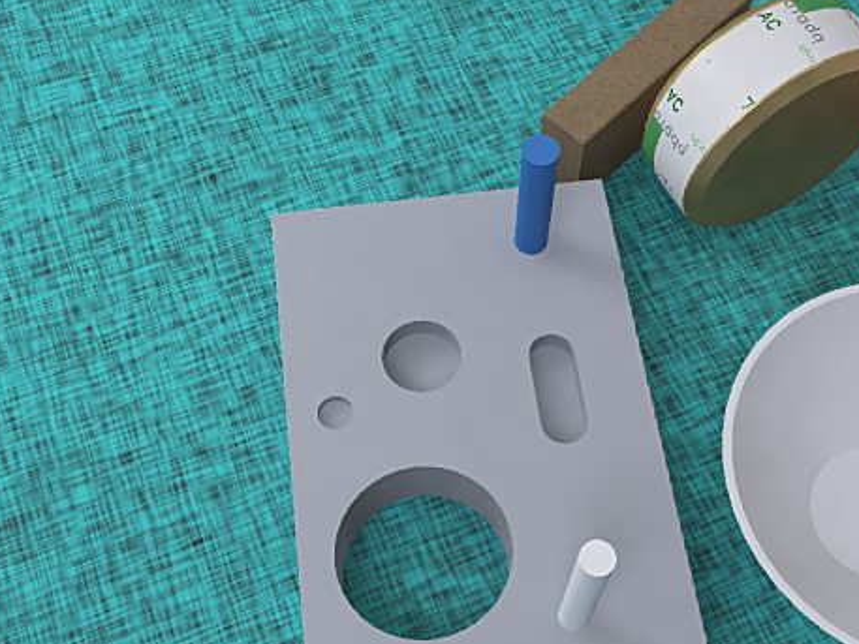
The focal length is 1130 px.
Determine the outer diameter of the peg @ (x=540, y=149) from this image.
11mm

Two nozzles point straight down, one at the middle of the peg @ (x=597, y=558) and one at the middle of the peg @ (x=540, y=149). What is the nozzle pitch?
128mm

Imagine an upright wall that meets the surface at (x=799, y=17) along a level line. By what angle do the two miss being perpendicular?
4 degrees

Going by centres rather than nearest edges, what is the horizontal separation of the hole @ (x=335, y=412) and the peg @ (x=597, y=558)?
96mm

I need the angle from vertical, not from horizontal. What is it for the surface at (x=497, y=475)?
90 degrees

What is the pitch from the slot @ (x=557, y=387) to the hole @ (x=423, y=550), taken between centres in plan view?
67mm

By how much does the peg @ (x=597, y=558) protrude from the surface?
62mm

